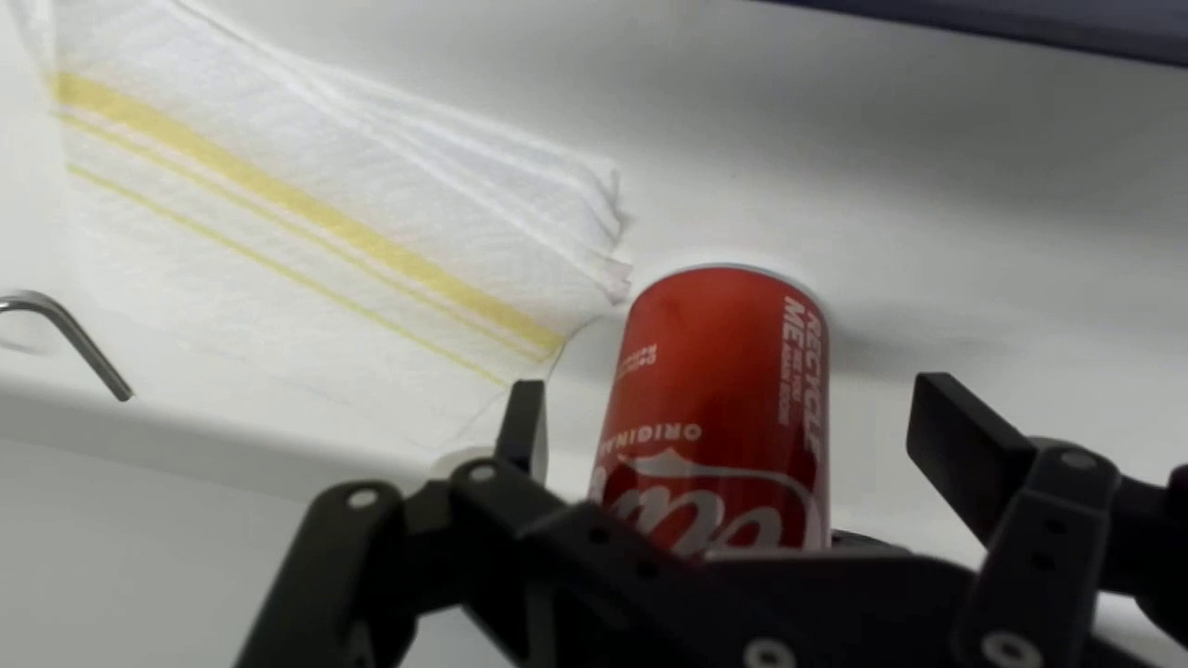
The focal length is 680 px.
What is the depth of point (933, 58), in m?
0.126
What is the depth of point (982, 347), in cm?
18.4
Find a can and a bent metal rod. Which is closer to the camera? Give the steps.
Can: at (720, 370), depth ≈ 15.6 cm
Bent metal rod: at (80, 342), depth ≈ 28.0 cm
Depths: 15.6 < 28.0
Answer: can
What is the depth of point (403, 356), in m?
0.243
